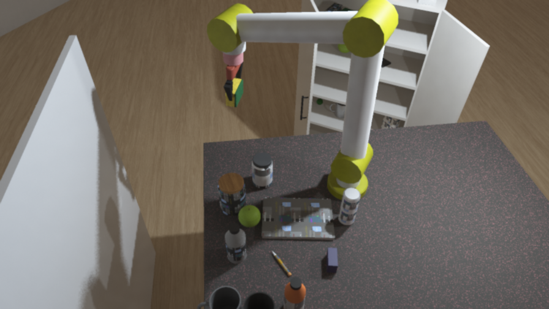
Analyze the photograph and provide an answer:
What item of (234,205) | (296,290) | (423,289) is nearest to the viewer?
(296,290)

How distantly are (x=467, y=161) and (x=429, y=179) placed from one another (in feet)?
0.646

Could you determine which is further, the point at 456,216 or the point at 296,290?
the point at 456,216

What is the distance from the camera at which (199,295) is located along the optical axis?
6.373 ft

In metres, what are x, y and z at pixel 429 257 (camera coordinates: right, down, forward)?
(0.479, 0.318, 1.236)

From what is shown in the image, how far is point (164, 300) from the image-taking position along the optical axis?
1.921m

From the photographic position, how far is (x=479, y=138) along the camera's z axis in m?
1.628

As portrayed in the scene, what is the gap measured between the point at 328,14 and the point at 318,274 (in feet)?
2.418

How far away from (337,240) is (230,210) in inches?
14.13

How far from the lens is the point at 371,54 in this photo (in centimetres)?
100.3

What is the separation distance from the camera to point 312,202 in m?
1.367

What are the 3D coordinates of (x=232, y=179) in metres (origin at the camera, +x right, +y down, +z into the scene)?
(-0.135, 0.080, 1.286)

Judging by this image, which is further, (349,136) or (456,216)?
(456,216)

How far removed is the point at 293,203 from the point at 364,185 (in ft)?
0.839

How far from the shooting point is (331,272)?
119.6cm

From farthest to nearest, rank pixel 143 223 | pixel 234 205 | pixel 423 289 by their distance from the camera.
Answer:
pixel 143 223 → pixel 234 205 → pixel 423 289

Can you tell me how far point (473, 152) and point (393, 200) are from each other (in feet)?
1.448

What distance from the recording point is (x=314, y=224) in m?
1.304

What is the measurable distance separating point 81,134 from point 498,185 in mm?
1423

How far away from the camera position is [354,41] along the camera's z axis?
100.3 centimetres

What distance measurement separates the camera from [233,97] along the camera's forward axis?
137.1 cm

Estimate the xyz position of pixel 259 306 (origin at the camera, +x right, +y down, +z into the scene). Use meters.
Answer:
(-0.040, 0.408, 1.075)
